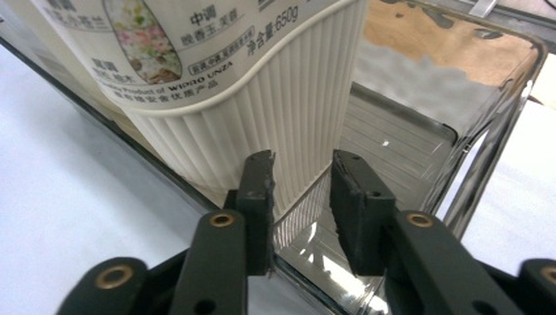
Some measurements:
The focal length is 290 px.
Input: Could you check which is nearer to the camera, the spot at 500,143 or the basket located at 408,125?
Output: The spot at 500,143.
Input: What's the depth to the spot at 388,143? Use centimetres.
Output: 19.4 centimetres.
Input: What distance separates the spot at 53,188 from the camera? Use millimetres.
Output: 197 millimetres.
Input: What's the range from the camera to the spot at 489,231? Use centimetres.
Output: 16.2 centimetres.
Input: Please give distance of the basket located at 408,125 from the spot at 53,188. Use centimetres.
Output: 25.2 centimetres.
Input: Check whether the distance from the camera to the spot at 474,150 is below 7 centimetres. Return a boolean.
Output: False
